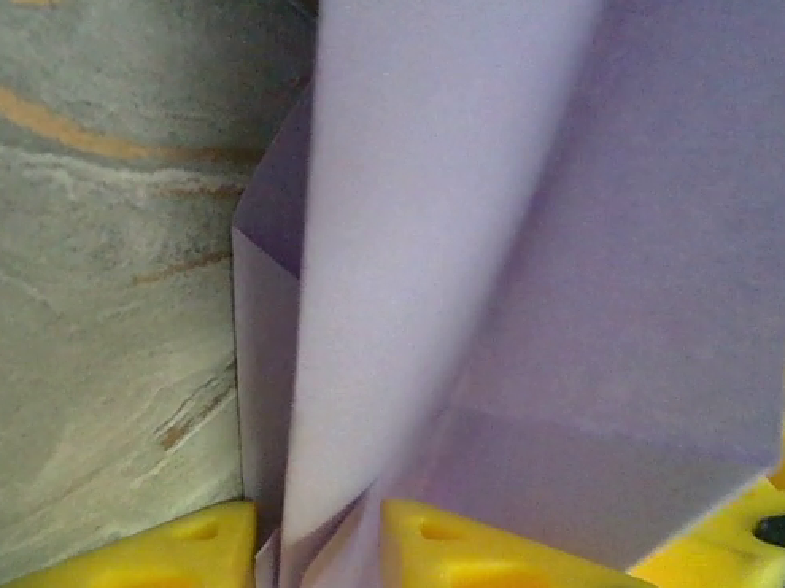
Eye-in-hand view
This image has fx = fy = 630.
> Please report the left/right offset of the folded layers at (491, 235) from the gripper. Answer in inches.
Just about 1.0 inches right.
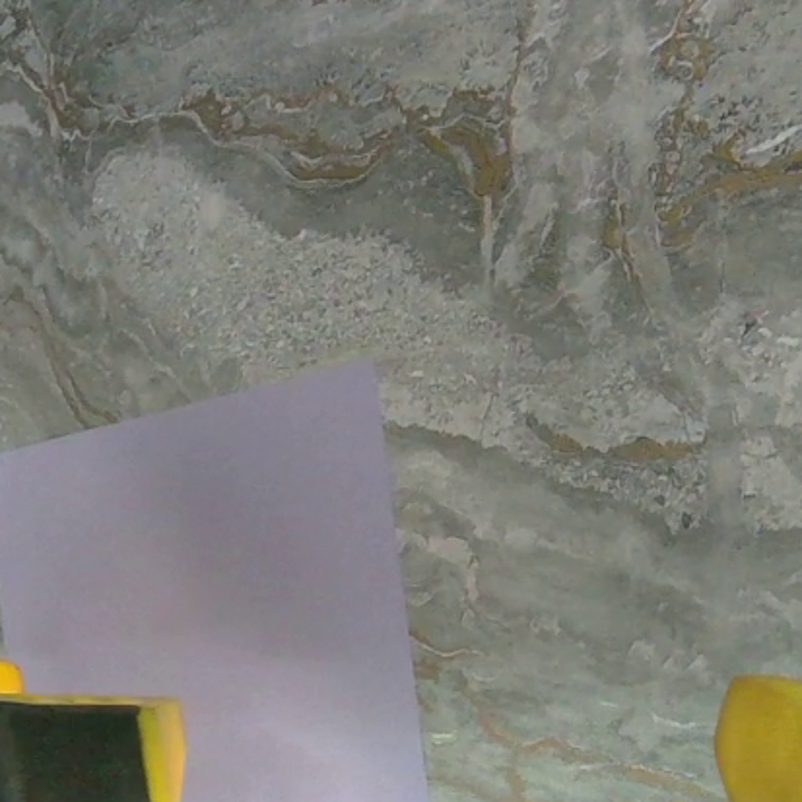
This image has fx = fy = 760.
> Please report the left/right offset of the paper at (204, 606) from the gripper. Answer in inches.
Just about 1.8 inches left.
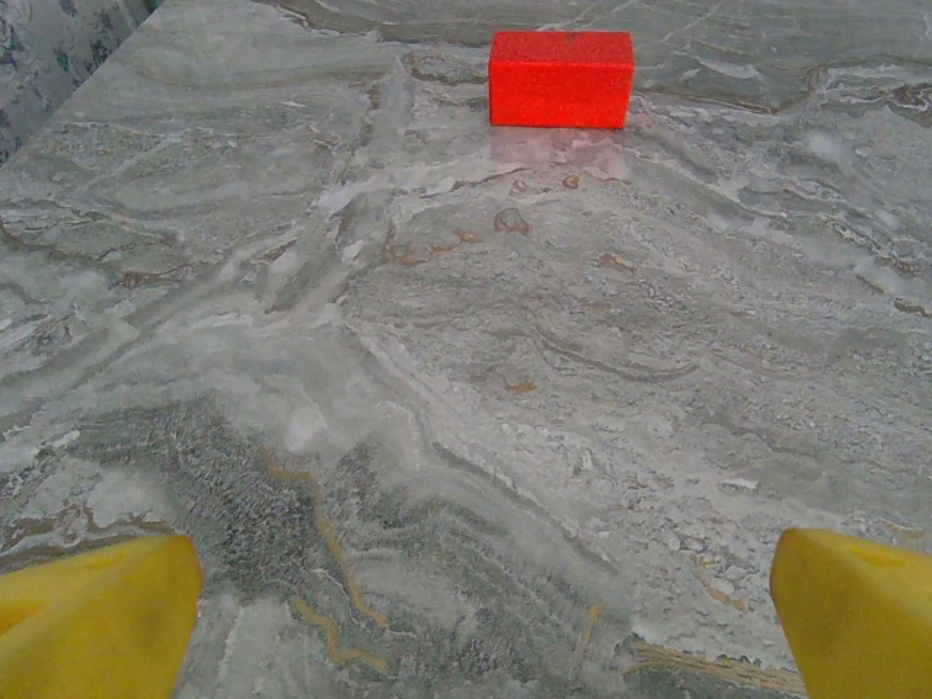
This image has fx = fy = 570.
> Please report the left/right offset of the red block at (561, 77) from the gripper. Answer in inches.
Just about 1.3 inches right.
